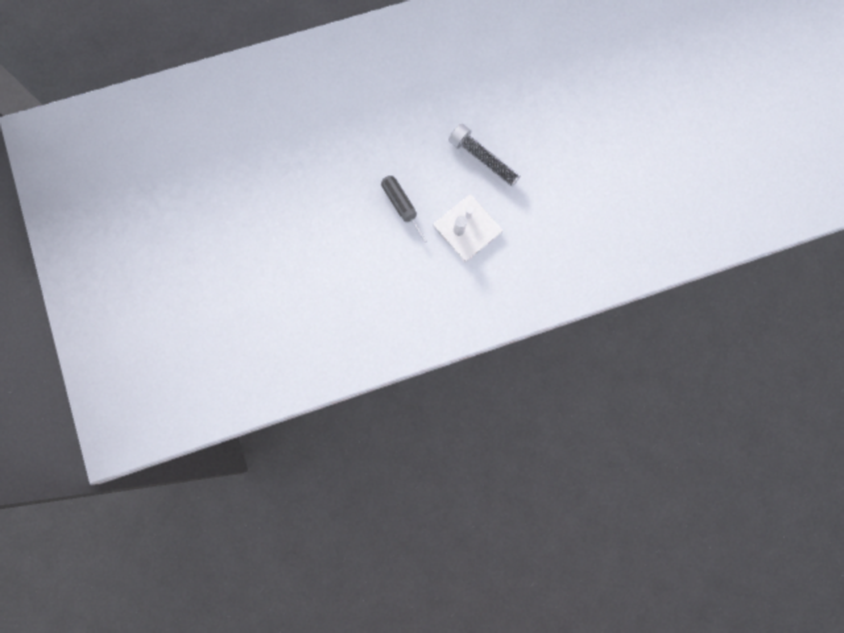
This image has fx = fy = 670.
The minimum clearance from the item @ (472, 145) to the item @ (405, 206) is 9 centimeters.
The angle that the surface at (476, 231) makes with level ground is 0 deg.
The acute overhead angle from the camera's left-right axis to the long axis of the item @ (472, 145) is 41 deg.
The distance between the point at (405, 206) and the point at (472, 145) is 13 centimeters.
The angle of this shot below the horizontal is 79 deg.
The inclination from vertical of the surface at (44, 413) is 0 deg.
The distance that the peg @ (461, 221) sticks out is 4 centimeters.
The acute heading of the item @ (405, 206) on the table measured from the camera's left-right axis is 59 deg.
